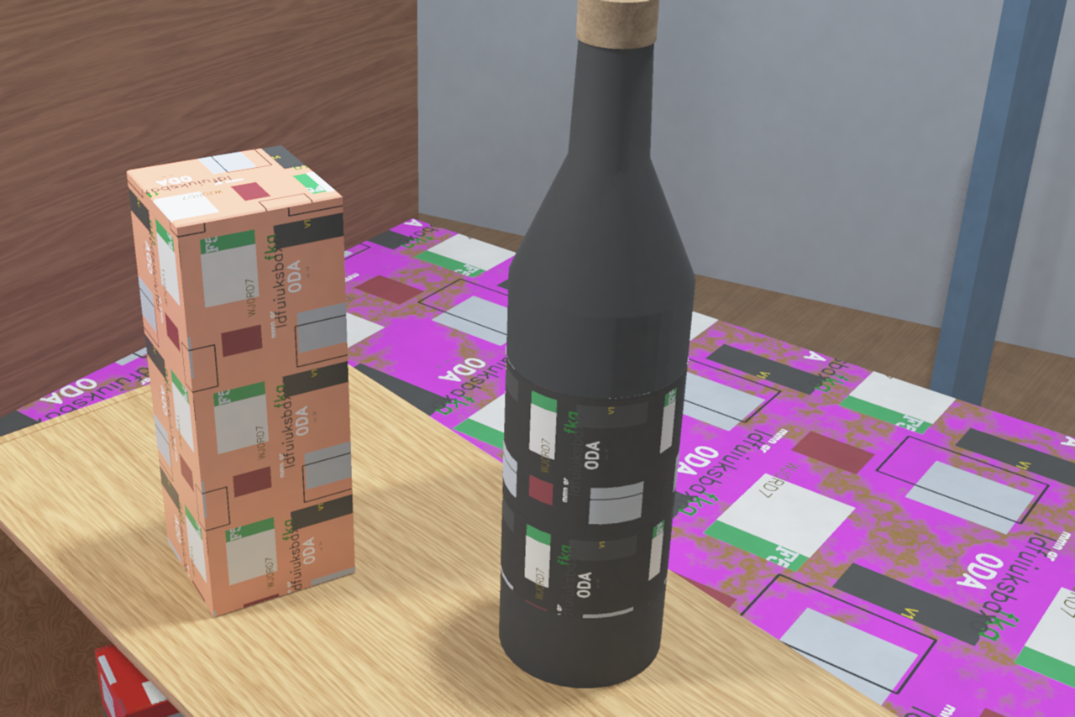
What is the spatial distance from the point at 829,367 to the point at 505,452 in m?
0.94

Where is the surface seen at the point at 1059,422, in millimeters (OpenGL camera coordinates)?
(1127, -139, -3119)

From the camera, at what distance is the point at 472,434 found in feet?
4.49

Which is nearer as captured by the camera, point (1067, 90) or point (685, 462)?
point (685, 462)

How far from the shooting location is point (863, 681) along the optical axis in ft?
3.55

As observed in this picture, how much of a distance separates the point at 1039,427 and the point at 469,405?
55.7cm

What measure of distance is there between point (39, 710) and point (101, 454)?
7.94 inches

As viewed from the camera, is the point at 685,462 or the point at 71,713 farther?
the point at 685,462

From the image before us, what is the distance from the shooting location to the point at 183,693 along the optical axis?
631mm

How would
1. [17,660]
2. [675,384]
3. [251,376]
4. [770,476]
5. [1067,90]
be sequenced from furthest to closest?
[1067,90] > [770,476] > [17,660] > [251,376] > [675,384]

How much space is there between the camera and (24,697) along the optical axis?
87.8cm

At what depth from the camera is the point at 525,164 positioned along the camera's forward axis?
3.79 m

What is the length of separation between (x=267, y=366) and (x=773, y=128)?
2954mm

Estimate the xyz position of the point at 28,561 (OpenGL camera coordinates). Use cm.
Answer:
(-29.7, -11.8, -84.2)

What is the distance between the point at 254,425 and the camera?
640mm

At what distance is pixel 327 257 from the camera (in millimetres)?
622

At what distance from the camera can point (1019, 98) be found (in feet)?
8.61

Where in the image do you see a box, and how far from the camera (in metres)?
(248, 370), 0.626 metres
